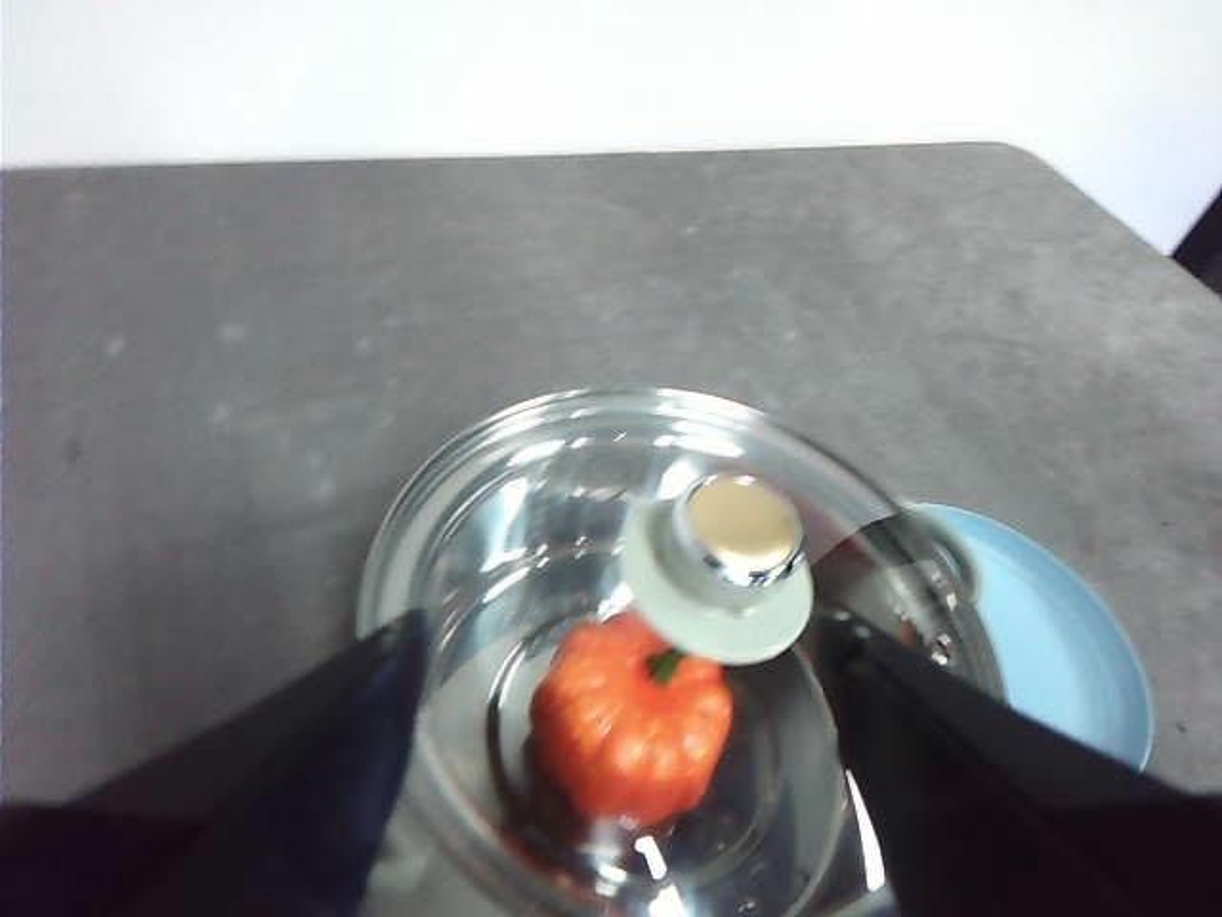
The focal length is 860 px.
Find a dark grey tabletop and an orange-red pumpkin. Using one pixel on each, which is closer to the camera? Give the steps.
Dark grey tabletop: pixel (382, 327), depth: about 59.8 cm
Orange-red pumpkin: pixel (629, 717), depth: about 33.0 cm
Depths: 33.0 < 59.8
Closer: orange-red pumpkin
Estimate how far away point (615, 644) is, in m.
0.350
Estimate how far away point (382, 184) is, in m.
0.716
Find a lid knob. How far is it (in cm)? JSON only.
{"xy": [722, 562], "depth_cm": 27.6}
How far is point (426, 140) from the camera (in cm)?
75.4
